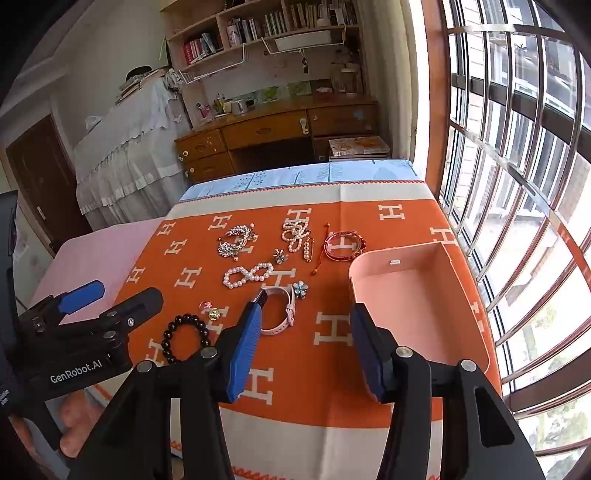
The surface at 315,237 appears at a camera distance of 37.4 cm.
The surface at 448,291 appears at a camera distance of 24.0 cm.
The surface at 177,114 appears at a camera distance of 116.1 cm.
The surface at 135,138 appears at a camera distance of 107.2 cm.
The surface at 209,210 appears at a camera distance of 50.9 cm.
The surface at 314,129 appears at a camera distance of 103.9 cm.
